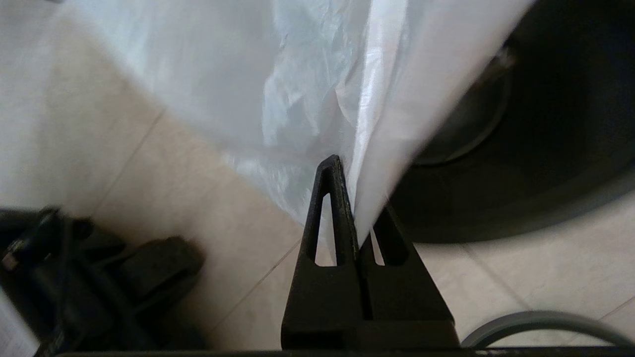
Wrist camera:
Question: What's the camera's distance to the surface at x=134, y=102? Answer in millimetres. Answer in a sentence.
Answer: The depth at the surface at x=134, y=102 is 526 millimeters.

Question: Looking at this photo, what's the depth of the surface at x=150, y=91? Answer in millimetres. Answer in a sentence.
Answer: The distance between the camera and the surface at x=150, y=91 comes out to 516 millimeters.

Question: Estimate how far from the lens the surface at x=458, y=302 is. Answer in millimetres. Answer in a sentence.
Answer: From the viewpoint of this photo, the surface at x=458, y=302 is 393 millimeters away.

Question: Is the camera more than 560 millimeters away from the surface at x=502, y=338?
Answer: nope

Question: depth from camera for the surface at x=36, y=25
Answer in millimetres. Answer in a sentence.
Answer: Along the camera's viewing axis, the surface at x=36, y=25 is 582 millimeters out.

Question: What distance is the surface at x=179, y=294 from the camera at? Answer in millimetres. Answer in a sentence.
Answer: Relative to the camera, the surface at x=179, y=294 sits at a depth of 468 millimeters.

